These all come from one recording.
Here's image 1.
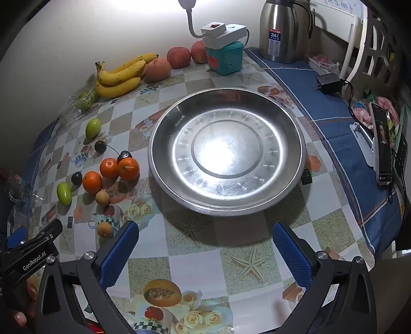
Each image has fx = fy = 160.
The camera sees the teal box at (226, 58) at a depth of 0.297m.
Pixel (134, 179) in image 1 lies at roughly 0.234m from the camera.
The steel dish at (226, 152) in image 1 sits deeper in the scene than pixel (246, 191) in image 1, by 0.033m.
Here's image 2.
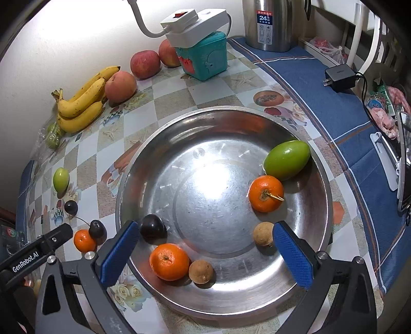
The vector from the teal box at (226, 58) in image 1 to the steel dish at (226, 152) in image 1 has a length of 0.251m.
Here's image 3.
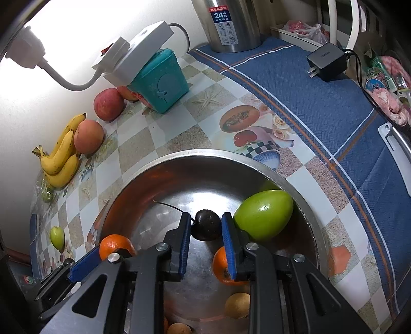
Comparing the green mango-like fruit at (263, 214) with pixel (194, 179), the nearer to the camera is the green mango-like fruit at (263, 214).
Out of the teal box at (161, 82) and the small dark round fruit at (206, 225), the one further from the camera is the teal box.
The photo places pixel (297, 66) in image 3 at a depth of 0.192m.
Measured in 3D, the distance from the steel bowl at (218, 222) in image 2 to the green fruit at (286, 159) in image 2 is 0.099m.
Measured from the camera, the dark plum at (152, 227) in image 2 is 0.158m away.
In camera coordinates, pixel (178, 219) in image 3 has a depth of 0.162m.
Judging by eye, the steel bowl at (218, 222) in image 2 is 0.169m from the camera.
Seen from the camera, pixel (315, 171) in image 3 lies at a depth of 0.131m.
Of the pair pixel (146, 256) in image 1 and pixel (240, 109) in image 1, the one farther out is pixel (240, 109) in image 1.
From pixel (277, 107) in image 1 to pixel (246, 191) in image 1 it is 0.157m.
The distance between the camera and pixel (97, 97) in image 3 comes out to 0.256m.
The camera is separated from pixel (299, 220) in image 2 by 0.146m.
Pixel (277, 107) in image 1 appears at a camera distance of 0.234m.
